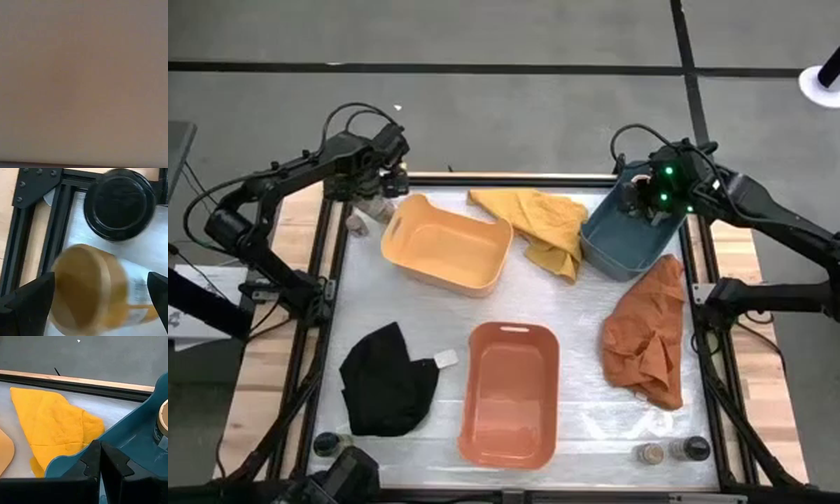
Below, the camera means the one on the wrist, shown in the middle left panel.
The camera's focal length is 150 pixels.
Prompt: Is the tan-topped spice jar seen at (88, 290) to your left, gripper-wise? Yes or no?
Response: Yes

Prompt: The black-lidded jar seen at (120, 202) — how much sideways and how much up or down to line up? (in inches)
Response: Right 0.4 inches / up 2.1 inches

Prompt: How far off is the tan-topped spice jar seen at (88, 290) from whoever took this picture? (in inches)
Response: 3.8 inches

